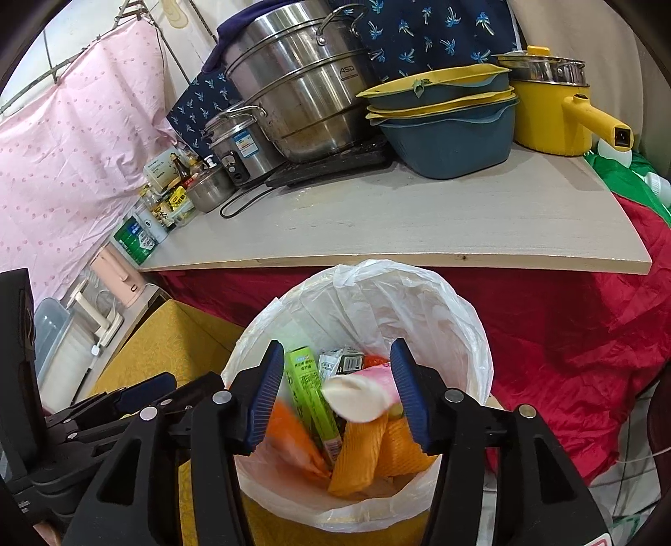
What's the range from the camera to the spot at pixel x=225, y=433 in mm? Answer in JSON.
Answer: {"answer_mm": 63}
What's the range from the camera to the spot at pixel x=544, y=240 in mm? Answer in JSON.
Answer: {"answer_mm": 179}
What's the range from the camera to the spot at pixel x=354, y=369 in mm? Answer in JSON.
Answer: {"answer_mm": 317}
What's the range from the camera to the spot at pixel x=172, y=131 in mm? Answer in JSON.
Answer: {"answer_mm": 961}
